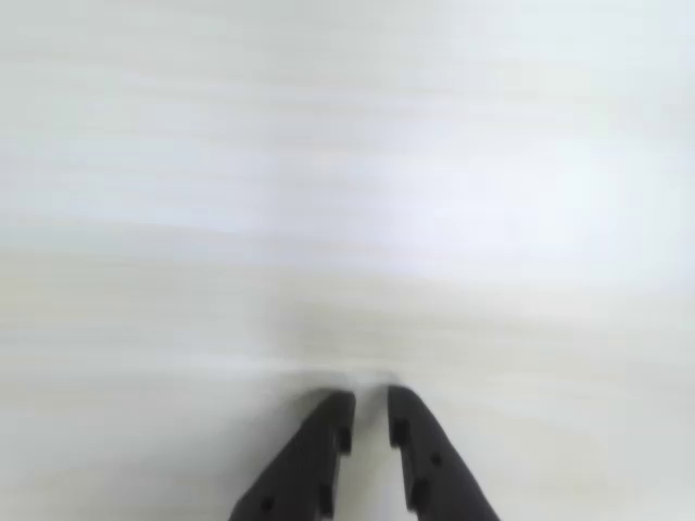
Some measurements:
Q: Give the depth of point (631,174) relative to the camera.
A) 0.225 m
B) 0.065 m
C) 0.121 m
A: C
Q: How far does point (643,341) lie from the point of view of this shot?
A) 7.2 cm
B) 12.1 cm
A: B
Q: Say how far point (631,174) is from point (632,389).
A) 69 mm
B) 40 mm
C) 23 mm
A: A
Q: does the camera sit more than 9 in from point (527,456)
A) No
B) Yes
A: A
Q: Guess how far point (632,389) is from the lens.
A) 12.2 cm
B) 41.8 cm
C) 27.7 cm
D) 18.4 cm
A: A
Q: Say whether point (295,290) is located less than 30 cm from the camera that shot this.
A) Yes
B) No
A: A
